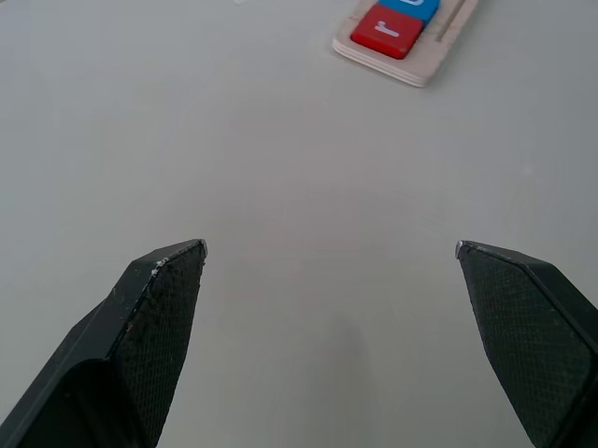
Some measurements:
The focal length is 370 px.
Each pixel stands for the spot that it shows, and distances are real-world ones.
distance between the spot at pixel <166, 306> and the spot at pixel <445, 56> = 19 cm
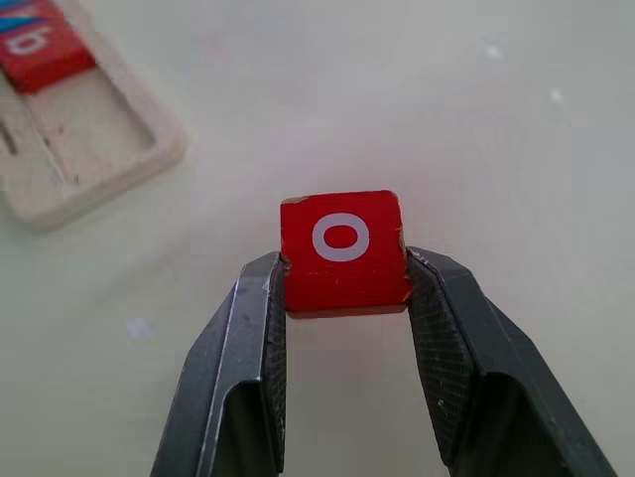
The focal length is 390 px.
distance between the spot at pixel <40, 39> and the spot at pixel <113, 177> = 8 cm
